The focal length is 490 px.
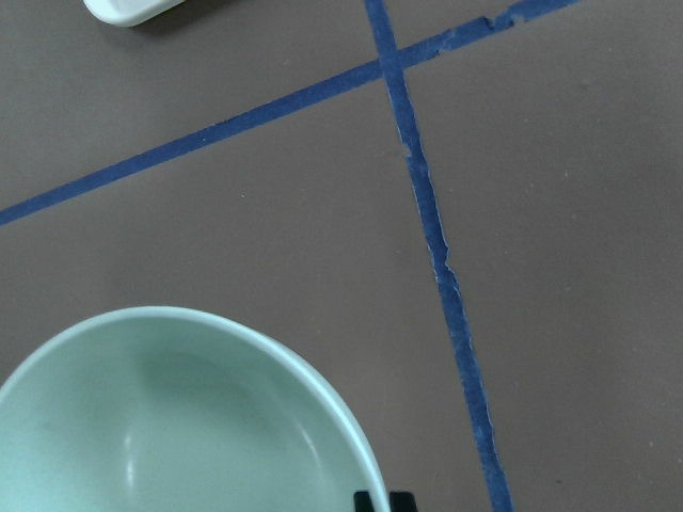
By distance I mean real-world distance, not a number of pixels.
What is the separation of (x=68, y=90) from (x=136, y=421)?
0.23m

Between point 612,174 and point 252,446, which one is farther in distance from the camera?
point 612,174

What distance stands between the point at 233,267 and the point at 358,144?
0.10 meters

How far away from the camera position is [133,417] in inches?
7.71

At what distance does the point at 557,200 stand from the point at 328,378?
145 mm

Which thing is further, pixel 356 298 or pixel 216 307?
pixel 216 307

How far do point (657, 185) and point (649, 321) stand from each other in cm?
5.9

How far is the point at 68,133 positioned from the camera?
321mm

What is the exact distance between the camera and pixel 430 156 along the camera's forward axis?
0.796 ft

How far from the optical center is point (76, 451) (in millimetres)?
192

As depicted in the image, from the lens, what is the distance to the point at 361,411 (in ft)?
0.85

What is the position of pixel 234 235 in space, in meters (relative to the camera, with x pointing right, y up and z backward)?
(-0.062, 0.011, -0.282)

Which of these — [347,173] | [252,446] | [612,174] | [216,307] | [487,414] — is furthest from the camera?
[216,307]

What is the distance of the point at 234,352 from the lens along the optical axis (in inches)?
7.51

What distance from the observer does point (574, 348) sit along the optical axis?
22.4 cm

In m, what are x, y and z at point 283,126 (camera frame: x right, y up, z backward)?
(-0.032, 0.070, -0.269)

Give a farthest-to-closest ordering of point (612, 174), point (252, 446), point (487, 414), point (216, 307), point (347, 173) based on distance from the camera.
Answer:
point (216, 307) → point (347, 173) → point (487, 414) → point (612, 174) → point (252, 446)

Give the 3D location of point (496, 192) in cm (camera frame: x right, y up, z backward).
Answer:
(7.3, 2.9, -23.3)

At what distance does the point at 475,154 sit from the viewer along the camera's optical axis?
235mm

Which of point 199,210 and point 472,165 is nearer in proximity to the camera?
point 472,165

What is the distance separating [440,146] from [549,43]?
0.07 m

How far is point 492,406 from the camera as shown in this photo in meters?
0.24

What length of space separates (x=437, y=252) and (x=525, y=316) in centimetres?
5.1
